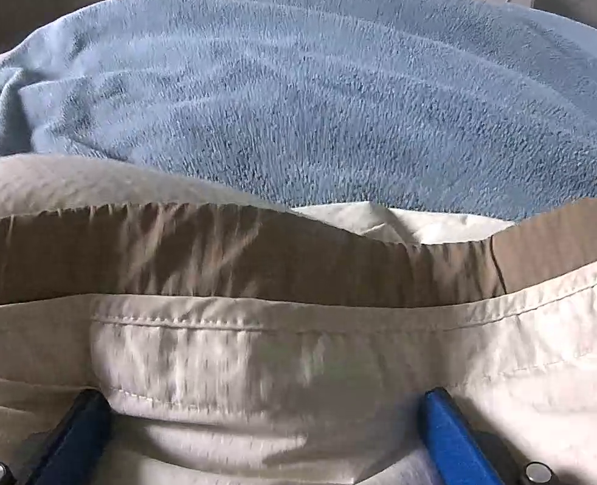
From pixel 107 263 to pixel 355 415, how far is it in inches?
3.22

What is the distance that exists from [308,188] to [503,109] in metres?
0.128

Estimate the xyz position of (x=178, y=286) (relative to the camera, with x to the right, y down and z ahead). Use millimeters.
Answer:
(-31, 11, 93)

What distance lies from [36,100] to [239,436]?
0.356 metres

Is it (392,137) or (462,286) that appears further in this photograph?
(392,137)

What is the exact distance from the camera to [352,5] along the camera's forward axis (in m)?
0.266

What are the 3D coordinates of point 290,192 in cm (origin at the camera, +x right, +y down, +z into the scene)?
(-0.4, -2.6, 19.6)

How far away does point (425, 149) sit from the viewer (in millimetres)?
197

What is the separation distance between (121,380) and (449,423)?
0.092m

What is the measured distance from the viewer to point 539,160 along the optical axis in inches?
6.74

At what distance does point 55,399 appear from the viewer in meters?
0.088

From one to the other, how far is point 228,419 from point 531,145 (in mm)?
200

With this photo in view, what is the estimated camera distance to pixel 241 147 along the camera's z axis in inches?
8.43

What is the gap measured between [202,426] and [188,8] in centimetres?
34.4

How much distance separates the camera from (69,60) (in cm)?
31.0

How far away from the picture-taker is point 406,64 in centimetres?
22.4

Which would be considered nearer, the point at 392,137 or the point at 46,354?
the point at 46,354

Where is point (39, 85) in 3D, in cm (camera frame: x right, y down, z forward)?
(-25.5, -17.1, 29.1)

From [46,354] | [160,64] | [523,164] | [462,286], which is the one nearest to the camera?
[46,354]

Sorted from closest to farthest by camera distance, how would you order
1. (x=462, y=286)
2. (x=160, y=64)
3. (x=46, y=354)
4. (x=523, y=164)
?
(x=46, y=354) < (x=462, y=286) < (x=523, y=164) < (x=160, y=64)

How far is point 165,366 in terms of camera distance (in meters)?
0.088

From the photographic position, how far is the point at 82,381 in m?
0.092
